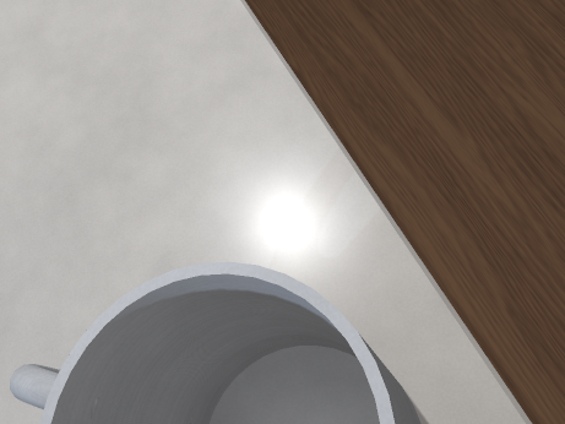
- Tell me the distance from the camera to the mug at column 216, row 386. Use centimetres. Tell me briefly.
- Roughly 23.8 centimetres from the viewpoint.
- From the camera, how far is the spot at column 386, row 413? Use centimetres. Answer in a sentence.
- Its depth is about 13.5 centimetres.
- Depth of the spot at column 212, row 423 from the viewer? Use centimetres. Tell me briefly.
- Looks like 24.4 centimetres.
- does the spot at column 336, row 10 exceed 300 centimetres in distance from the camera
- no
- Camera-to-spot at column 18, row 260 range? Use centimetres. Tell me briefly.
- 29.8 centimetres.
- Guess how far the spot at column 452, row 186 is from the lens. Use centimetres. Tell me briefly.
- Roughly 108.7 centimetres from the viewpoint.
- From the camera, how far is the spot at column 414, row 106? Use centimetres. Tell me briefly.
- 115.9 centimetres.
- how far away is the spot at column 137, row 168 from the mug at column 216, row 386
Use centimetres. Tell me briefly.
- Best guess: 11.2 centimetres.
